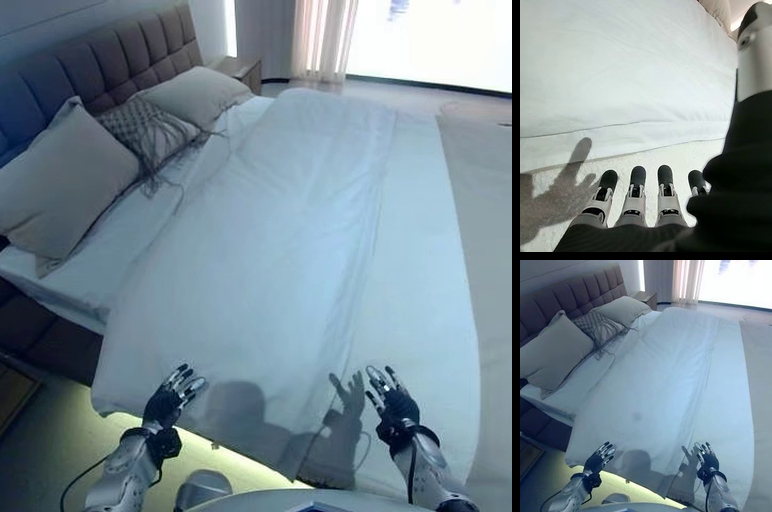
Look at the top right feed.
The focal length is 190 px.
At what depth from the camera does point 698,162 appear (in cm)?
35.5

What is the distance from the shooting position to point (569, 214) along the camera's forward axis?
274mm

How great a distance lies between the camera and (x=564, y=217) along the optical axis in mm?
270

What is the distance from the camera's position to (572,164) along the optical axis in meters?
0.290

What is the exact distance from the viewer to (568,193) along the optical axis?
0.908ft

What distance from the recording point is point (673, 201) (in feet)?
0.389
